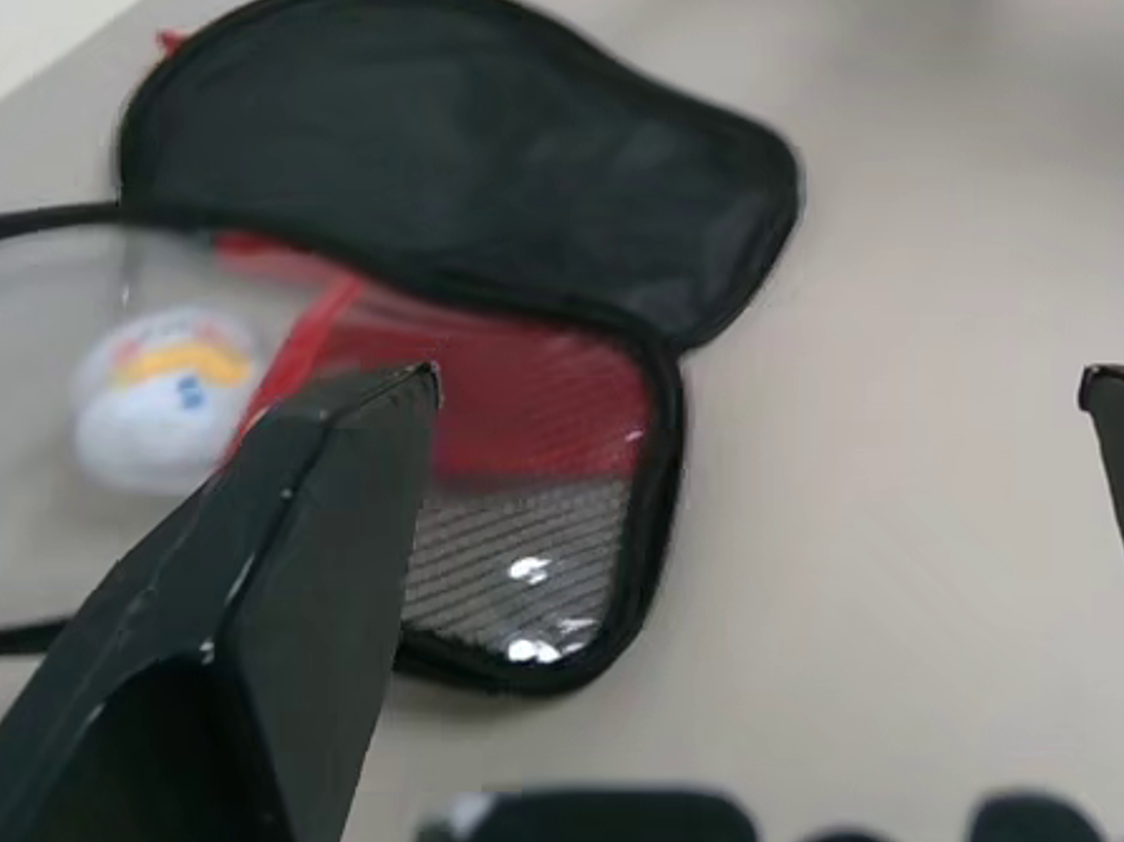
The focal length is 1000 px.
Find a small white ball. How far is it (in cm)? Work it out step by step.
Position in the image: (170, 392)
Edge pixels: (111, 491), (204, 306)
Size in the image = sqrt((204 - 111)^2 + (491 - 306)^2) = 207 px
Real size ≈ 5.8 cm
Depth = focal length * real size / size in the image = 1000 * 5.8 / 207 = 28.0 cm
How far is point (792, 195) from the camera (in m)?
0.330
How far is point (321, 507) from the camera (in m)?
0.071
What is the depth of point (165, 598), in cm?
6.2
